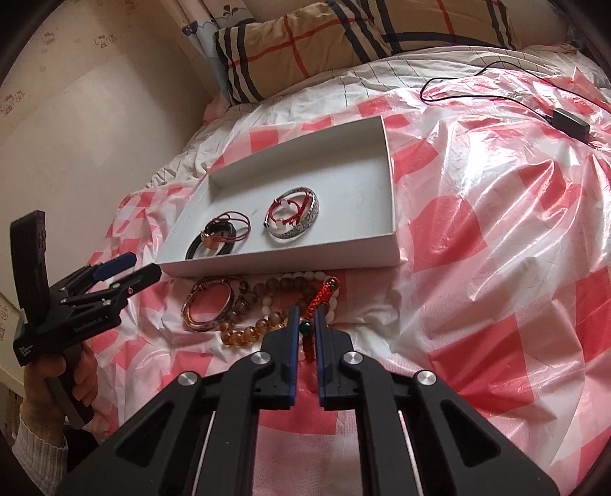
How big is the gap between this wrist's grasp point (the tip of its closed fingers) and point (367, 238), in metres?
0.060

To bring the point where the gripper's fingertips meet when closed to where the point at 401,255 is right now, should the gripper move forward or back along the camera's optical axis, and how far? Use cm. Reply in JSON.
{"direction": "forward", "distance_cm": 2.8}

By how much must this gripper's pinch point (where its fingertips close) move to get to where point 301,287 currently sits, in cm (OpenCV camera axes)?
(-0.5, -1.2, 5.2)

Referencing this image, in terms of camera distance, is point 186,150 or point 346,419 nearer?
point 346,419

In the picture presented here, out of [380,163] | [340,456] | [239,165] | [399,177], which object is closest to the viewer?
[340,456]

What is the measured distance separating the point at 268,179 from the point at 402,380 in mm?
297

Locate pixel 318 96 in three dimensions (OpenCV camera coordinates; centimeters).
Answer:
(3.1, -43.8, 53.9)

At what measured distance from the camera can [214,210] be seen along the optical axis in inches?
13.31

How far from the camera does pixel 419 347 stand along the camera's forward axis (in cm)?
11.3

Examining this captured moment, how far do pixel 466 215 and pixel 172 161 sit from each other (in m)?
0.868

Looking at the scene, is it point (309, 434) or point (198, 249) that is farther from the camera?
point (198, 249)

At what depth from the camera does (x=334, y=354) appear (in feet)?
0.262

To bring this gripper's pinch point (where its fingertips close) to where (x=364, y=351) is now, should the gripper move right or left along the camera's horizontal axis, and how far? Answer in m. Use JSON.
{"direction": "right", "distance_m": 0.033}

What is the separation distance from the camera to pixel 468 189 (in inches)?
5.72

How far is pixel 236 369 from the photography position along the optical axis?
0.068 meters

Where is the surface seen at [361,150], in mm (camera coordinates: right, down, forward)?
(65, -126, 256)

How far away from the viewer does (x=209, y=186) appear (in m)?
0.360

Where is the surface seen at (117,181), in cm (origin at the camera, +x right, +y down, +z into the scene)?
(-70.2, -27.7, 62.9)

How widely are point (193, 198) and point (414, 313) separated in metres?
0.340

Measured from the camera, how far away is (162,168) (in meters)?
0.652

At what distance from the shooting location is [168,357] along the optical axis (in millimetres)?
191

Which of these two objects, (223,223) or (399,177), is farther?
(223,223)

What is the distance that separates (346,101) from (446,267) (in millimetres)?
466

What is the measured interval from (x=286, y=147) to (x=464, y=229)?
24.3 centimetres

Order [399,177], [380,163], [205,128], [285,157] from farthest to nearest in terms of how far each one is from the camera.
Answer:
1. [205,128]
2. [285,157]
3. [380,163]
4. [399,177]

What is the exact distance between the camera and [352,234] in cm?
19.3

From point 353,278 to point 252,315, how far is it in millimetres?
85
